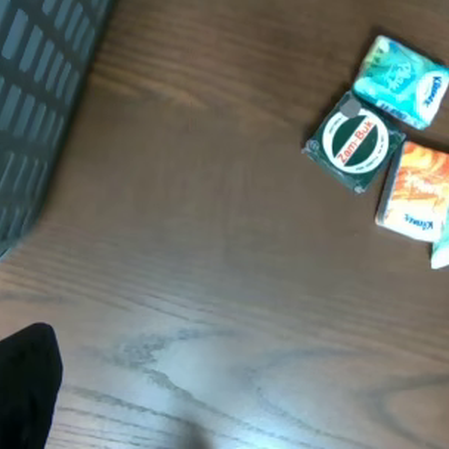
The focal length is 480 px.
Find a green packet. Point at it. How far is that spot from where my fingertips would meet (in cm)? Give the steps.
Where the fingertips would meet: at (282, 353), depth ≈ 9.5 cm
Green packet: at (353, 144), depth ≈ 40.2 cm
Forward = object depth − fingertip depth = 40.2 − 9.5 = 30.7 cm
Right of the fingertips ≈ 5.7 cm
Down from the fingertips ≈ -6.7 cm
Distance = √(forward² + right² + down²) = √(30.7² + 5.7² + (-6.7)²) = 31.9 cm
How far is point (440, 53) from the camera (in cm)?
44.1
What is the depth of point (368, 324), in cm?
41.7
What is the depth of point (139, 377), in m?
0.399
